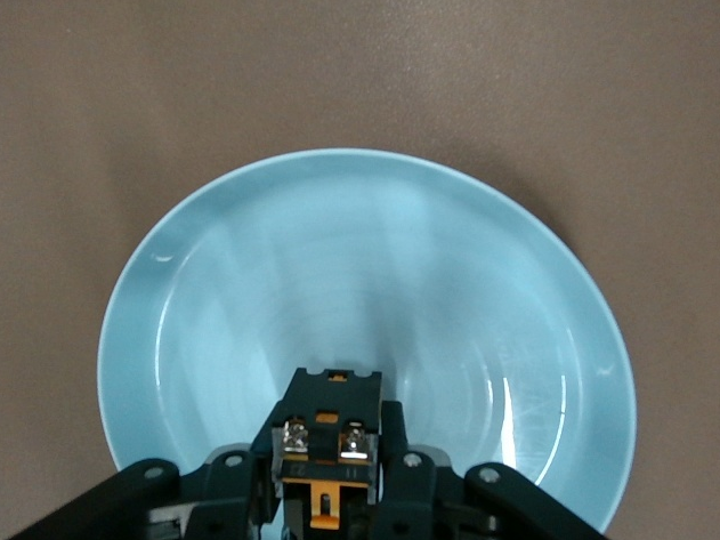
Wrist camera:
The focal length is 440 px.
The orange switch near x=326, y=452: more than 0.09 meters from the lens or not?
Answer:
yes
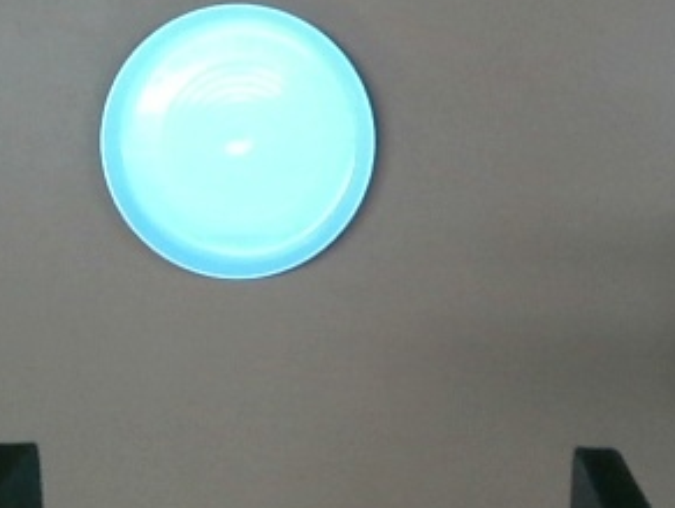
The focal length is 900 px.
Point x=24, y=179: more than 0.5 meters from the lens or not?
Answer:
yes
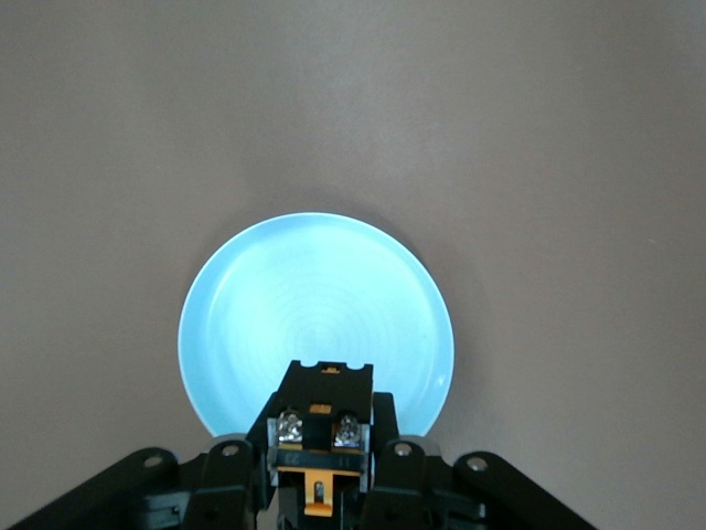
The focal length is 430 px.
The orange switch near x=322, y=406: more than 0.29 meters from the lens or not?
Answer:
no
